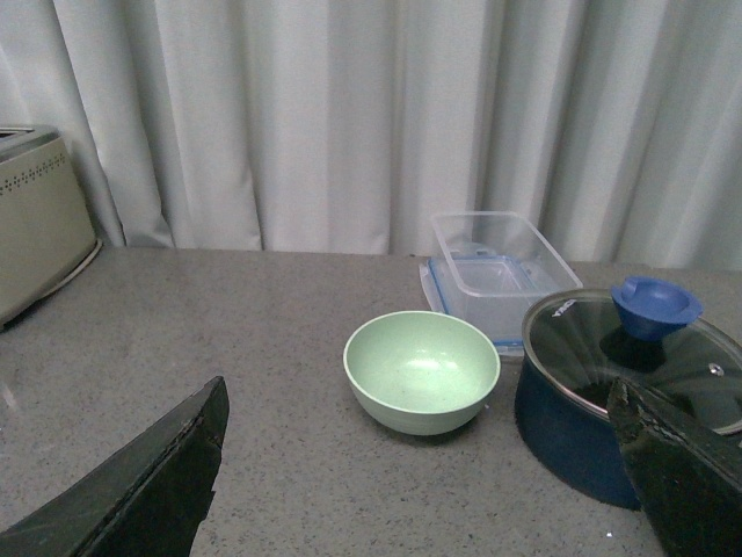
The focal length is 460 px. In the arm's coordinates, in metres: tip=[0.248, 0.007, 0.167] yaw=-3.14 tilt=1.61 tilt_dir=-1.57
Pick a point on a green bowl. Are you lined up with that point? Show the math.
Green bowl: pixel (422, 369)
Spot straight below the gripper: below the image
Offset right in the image ≈ 0.036 m
Offset up in the image ≈ 0.285 m
Image right, in the arm's axes = (cos(yaw), sin(yaw)) = (cos(-3.14), sin(-3.14)) = (-1.000, -0.002)
Image up, in the arm's axes = (-sin(yaw), cos(yaw)) = (0.002, -1.000)
Move = offset right × image right + offset up × image up = 0.036 × (-1.000, -0.002) + 0.285 × (0.002, -1.000) = (-0.035, -0.285) m
New position = tip + move = (0.248, 0.007) + (-0.035, -0.285) = (0.213, -0.278) m
Length of the move = √((-0.035)² + (-0.285)²) = 0.287 m
Lined up (within 0.02 m)? 0.287 ≥ 0.02, so no
